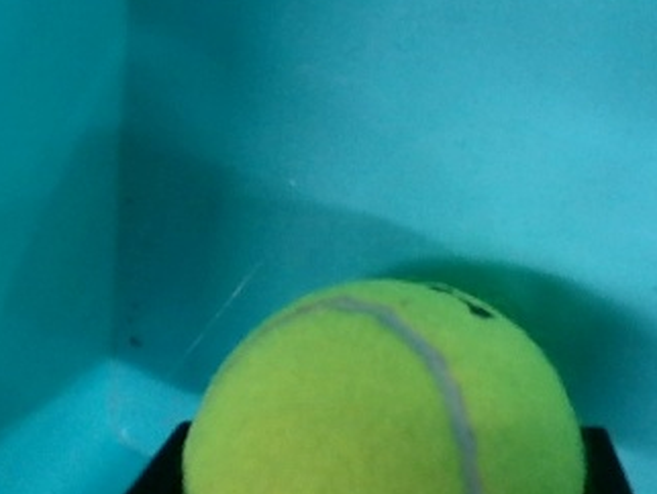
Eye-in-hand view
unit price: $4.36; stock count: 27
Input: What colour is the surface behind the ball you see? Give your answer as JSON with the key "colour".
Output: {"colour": "blue"}
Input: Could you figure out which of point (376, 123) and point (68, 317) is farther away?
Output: point (68, 317)
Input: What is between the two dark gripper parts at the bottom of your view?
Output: a tennis ball
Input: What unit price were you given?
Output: $4.36
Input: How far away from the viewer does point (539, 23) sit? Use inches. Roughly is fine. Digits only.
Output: 5
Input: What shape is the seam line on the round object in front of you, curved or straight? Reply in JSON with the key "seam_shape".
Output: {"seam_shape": "curved"}
